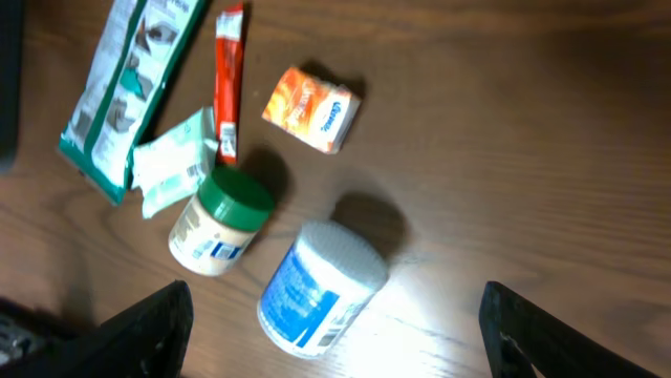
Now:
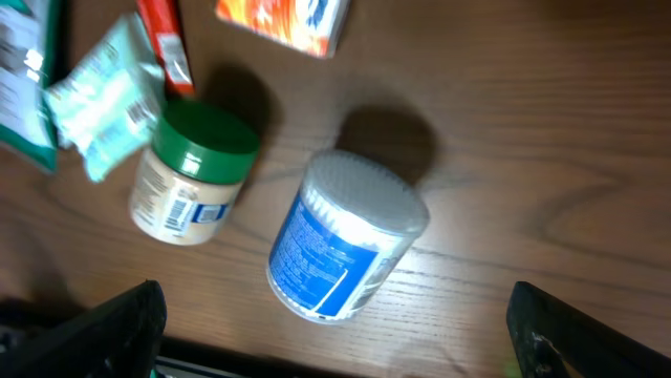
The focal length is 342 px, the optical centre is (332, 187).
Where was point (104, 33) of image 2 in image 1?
[187, 116]
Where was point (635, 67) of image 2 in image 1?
[546, 191]
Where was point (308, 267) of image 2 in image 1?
[288, 300]
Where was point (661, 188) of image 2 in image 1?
[574, 287]
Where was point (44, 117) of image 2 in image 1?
[127, 166]
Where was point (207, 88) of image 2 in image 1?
[245, 162]
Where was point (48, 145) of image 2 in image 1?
[122, 186]
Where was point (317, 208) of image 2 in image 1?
[302, 255]
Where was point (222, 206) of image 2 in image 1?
[236, 248]
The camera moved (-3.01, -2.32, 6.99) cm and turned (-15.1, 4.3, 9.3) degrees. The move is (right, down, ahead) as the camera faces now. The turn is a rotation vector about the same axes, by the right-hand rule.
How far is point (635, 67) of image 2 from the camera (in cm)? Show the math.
Same point in image 1: (546, 191)
Lens distortion: small
Corrected for the turn = (546, 191) rotated by (15.1, -4.3, -9.3) degrees = (511, 68)
Disparity in x = 511 - 635 = -124 px
Pixels from centre = 511 - 332 = 179 px
Depth = (focal length · move right - pixels from centre · move ahead) / disparity = (342 · (-3.01) - 179 · 6.99) / (-124) = (-1029.42 - 1251.21) / (-124) = -2280.63 / (-124) = 18.4 cm
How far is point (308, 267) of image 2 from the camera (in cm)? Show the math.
Same point in image 1: (288, 300)
Lens distortion: small
Corrected for the turn = (288, 300) rotated by (15.1, -4.3, -9.3) degrees = (276, 214)
Disparity in y = 214 - 267 = -53 px
Pixels from centre = 214 - 187 = 27 px
Depth = (focal length · move down - pixels from centre · move ahead) / disparity = (342 · (-2.32) - 27 · 6.99) / (-53) = (-793.44 - 188.73) / (-53) = -982.17 / (-53) = 18.5 cm
